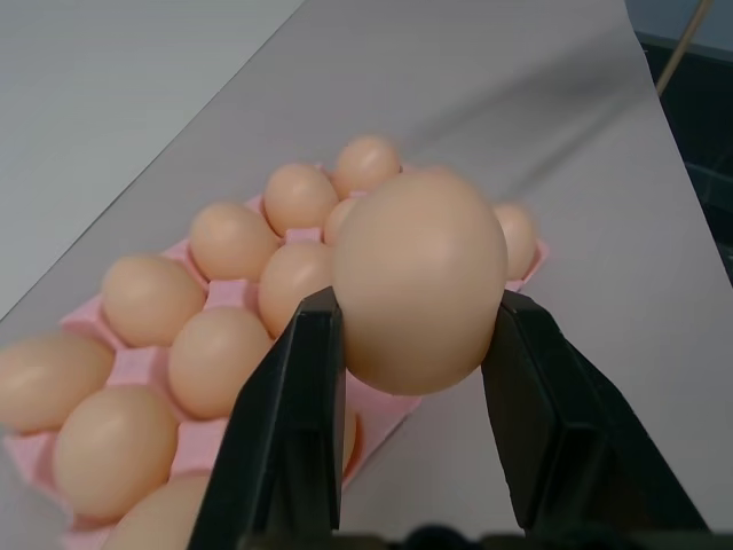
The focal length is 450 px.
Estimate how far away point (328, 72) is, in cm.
40.4
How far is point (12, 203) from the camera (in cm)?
27.9
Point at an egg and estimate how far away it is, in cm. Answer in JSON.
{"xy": [419, 282], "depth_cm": 8.3}
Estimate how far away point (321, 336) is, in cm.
7.8
